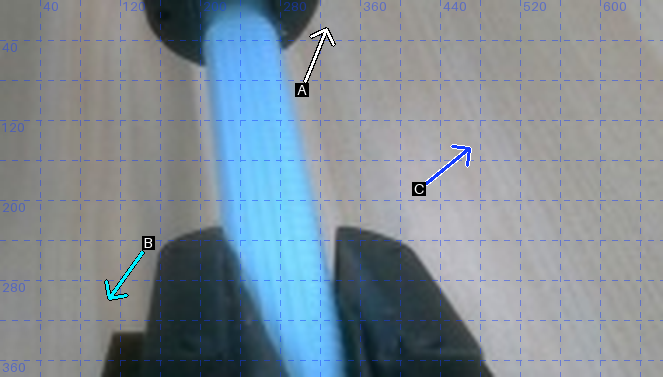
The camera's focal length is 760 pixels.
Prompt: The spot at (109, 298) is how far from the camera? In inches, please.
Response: 5.9 in.

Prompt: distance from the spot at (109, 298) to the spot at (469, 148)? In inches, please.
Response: 3.5 in.

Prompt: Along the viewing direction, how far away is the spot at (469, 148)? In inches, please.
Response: 7.1 in.

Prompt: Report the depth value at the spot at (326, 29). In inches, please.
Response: 8.0 in.

